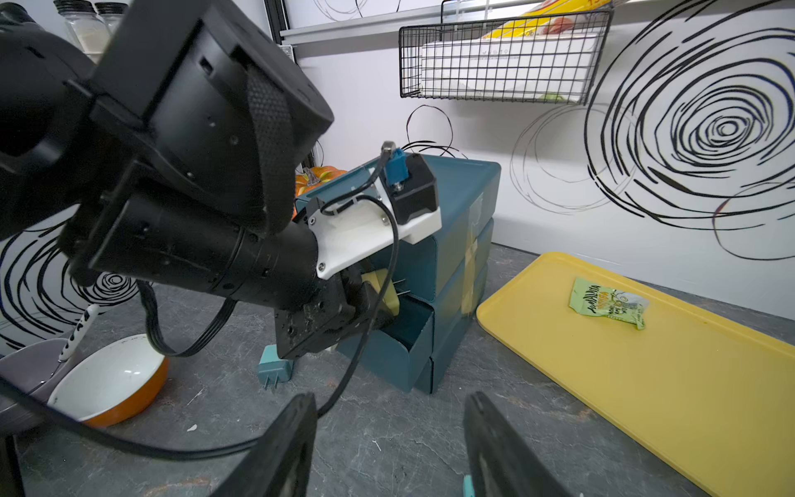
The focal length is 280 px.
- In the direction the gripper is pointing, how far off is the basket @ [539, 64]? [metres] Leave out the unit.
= 0.334
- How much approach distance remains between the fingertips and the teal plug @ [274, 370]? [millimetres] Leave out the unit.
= 204
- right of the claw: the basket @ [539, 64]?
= yes
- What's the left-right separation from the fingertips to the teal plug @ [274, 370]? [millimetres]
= left: 157
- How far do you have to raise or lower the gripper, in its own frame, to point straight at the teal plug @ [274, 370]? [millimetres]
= down: 219
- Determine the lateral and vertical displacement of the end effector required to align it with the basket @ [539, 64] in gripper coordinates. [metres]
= right: 0.181, up: 0.123
